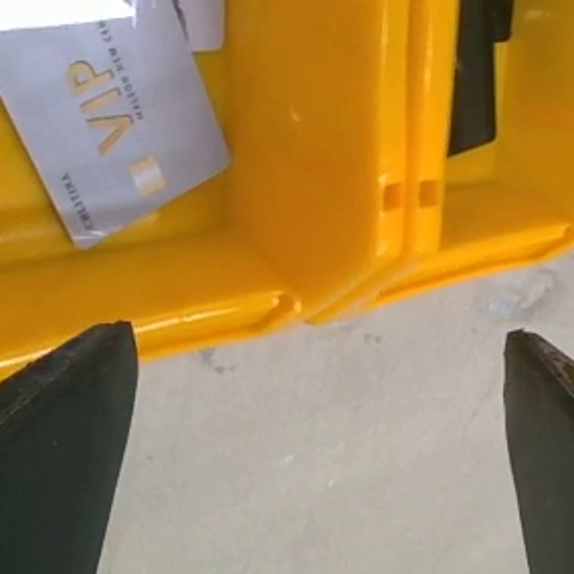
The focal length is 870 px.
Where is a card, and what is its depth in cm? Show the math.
Position in the image: (67, 11)
Endpoints: (6, 108), (182, 36)
Apparent size = √((182 − 6)² + (108 − 36)²) = 190 px
True size ≈ 5.2 cm
Distance = focal length × true size / apparent size = 870 × 5.2 / 190 = 23.8 cm
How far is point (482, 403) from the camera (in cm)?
38.9
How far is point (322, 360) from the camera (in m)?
0.33
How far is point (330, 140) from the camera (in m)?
0.23
